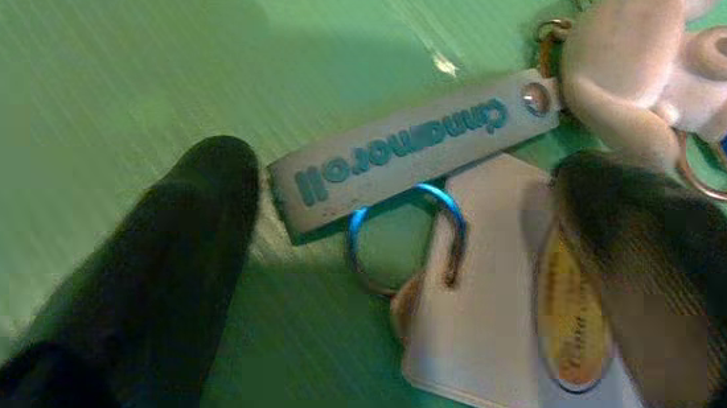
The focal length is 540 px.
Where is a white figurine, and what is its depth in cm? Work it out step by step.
Pixel: (654, 58)
Edge pixels: (583, 123), (718, 26)
Span in pixels = √((718 - 583)² + (123 - 26)²) = 166 px
True span ≈ 3.3 cm
Distance = focal length × true span / span in pixels = 540 × 3.3 / 166 = 10.7 cm
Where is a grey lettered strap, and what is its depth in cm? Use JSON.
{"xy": [402, 147], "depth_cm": 10.4}
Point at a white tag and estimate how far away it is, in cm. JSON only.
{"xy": [526, 349], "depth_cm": 9.7}
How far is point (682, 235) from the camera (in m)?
0.069
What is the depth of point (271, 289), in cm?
9.9
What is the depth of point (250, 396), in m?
0.091
